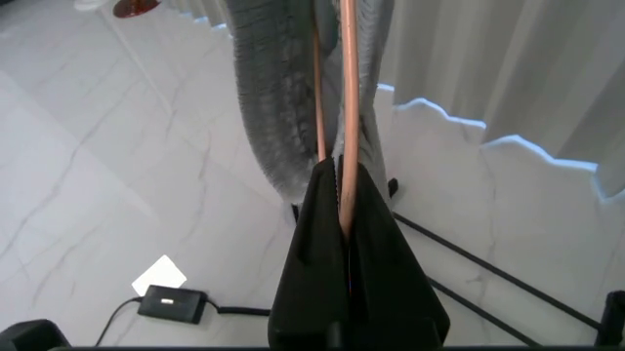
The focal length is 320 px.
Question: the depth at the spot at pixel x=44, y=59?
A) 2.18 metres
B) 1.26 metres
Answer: A) 2.18 metres

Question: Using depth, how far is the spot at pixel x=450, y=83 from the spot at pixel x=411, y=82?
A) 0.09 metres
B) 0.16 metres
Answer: B) 0.16 metres

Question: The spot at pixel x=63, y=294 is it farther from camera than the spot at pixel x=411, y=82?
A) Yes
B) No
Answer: B) No

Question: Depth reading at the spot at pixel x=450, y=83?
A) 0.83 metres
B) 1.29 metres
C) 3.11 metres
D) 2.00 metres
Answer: B) 1.29 metres

